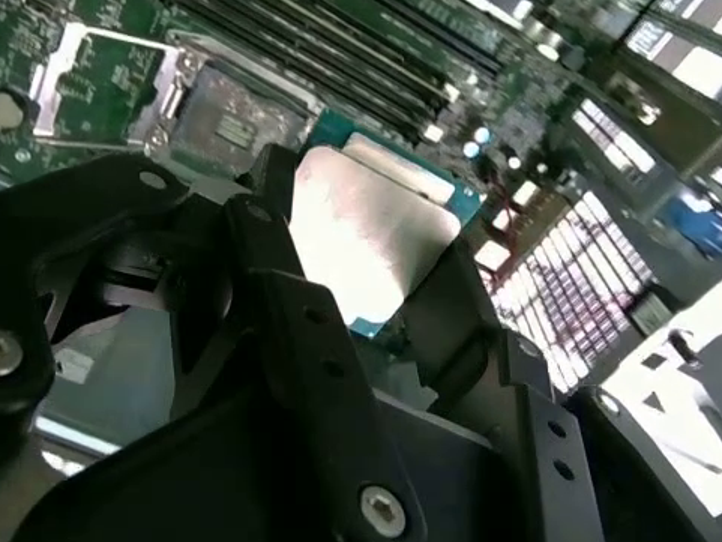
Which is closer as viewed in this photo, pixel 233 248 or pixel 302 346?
pixel 302 346

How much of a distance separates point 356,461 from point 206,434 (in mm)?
19

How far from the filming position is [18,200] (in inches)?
3.35

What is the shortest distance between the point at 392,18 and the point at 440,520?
0.26 meters

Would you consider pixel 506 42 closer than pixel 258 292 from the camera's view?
No

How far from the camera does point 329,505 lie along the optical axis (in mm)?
62

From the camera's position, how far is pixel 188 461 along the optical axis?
6.7cm

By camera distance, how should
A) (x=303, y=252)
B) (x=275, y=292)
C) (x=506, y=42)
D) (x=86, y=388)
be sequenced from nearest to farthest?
(x=275, y=292) → (x=303, y=252) → (x=86, y=388) → (x=506, y=42)

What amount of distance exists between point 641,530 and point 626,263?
6.86 inches

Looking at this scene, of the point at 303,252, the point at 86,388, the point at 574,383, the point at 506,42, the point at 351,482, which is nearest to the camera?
the point at 351,482

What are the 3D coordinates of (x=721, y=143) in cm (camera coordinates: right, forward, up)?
(12.4, 21.3, 4.4)

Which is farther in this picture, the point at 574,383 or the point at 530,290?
the point at 530,290

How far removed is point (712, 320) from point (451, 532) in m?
0.16

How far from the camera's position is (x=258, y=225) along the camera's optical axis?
0.11 metres

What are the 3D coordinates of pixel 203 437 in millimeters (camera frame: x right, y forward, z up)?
(-19, 71, -20)

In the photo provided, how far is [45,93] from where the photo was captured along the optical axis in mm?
252

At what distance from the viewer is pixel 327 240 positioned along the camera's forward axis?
0.493 feet

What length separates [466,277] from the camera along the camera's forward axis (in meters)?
0.14

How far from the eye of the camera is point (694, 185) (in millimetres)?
219

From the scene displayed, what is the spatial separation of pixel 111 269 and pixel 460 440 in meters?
0.06

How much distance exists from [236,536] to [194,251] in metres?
0.06

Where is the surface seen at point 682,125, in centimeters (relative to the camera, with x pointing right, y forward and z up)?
(12.0, 23.0, 5.5)

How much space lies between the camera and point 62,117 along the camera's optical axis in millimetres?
310
